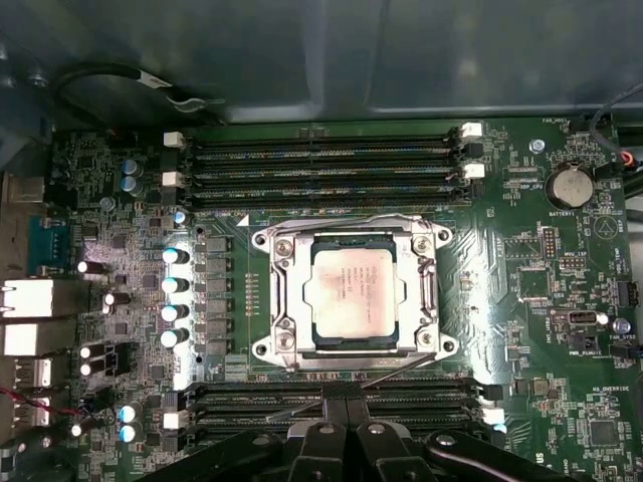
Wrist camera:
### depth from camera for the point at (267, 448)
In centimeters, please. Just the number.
10.1

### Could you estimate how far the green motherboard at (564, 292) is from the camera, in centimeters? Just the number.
20.1

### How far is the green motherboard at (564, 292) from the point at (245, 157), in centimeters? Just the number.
17.8

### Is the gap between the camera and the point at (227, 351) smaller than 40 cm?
yes

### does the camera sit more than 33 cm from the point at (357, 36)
no

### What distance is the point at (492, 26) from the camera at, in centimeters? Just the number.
13.9

